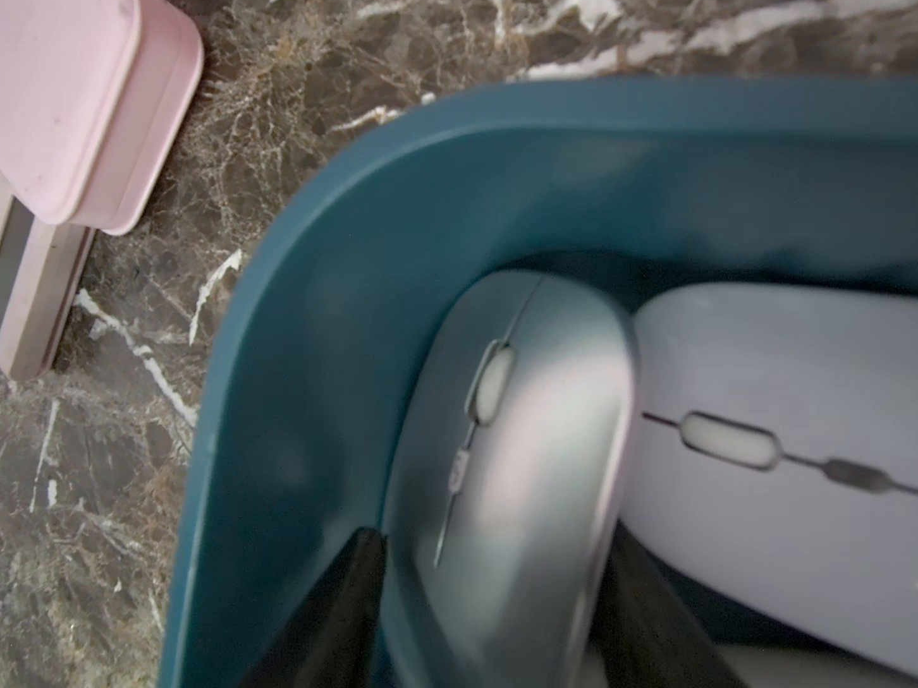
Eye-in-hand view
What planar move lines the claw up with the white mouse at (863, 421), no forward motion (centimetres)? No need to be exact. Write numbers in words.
Right by six centimetres / up by four centimetres.
